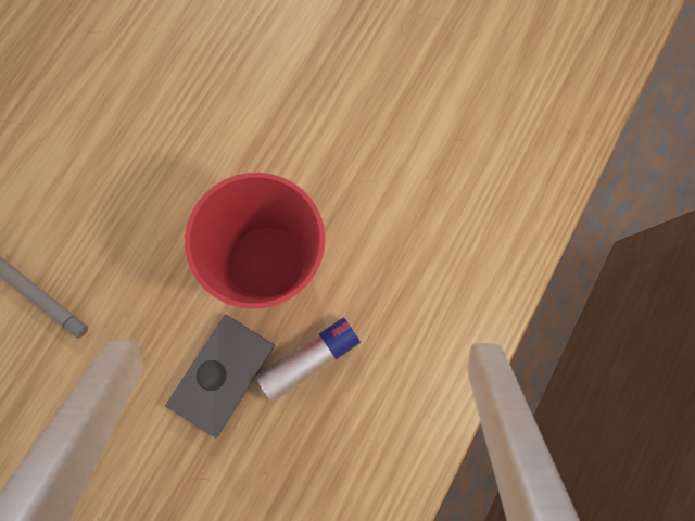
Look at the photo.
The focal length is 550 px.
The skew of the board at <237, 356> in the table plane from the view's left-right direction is 59 degrees.
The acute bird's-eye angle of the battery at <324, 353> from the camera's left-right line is 34 degrees.
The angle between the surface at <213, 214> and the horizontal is 81 degrees.
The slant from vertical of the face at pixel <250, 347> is 90 degrees.
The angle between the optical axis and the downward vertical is 10 degrees.
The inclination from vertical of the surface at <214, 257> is 9 degrees.
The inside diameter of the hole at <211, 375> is 0.02 m.
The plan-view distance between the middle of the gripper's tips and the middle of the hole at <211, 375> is 0.07 m.
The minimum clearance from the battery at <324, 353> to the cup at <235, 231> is 0.03 m.
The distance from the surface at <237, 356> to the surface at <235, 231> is 0.08 m.
